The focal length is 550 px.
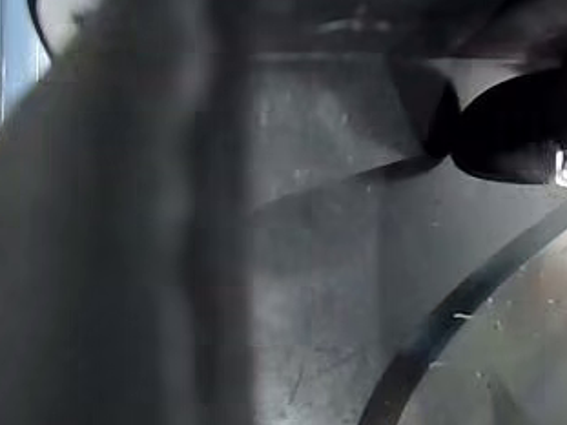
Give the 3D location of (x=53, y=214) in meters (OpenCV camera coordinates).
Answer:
(-0.026, 0.001, 0.066)

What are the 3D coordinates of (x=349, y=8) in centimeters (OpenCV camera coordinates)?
(1.2, -3.5, 10.1)

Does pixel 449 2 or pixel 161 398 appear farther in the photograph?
pixel 449 2

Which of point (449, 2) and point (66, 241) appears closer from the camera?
point (66, 241)

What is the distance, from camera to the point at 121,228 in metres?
0.065

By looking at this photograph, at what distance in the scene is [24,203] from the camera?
68 mm

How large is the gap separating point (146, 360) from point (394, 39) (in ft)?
0.279

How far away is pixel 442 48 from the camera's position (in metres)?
0.127

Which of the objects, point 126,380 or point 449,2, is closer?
point 126,380

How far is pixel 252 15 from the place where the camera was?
3.70 inches

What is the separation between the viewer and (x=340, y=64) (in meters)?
0.114

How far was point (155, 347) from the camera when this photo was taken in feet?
0.201

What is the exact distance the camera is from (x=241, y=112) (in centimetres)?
9.6

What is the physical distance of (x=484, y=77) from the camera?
0.472 ft

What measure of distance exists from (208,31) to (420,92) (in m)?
0.070

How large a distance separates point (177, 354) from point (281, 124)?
0.185 ft

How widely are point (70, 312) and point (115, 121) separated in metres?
0.023

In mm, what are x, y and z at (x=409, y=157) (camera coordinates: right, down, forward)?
(31, -13, 135)

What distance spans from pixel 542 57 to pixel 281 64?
0.075 meters

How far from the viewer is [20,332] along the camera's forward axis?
0.063m
